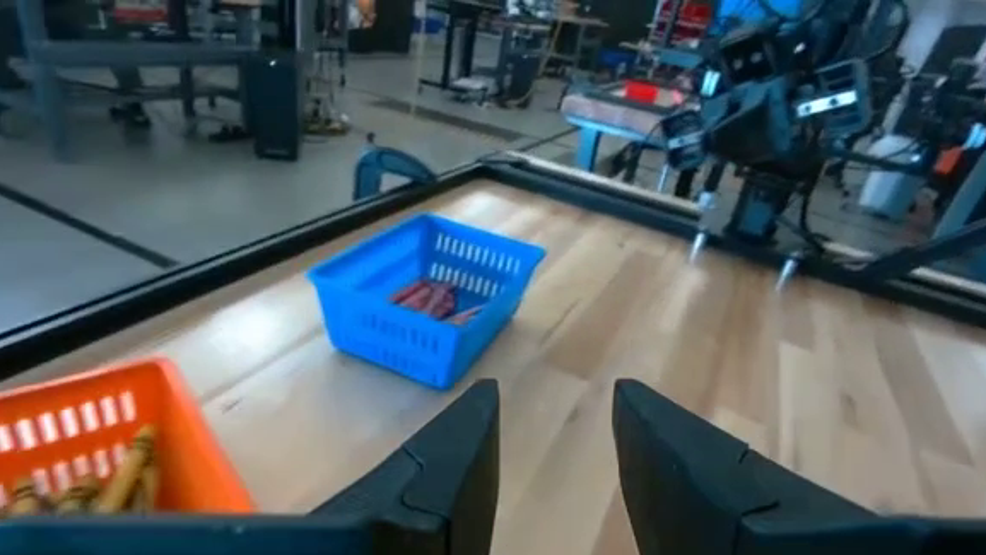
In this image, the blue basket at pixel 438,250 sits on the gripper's left.
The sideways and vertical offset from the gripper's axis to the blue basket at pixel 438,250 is 7.4 centimetres to the left and 5.5 centimetres down.
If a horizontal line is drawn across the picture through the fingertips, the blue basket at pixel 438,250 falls above it.
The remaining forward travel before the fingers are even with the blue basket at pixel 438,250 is 36.0 centimetres.
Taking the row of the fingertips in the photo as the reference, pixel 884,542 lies below it.
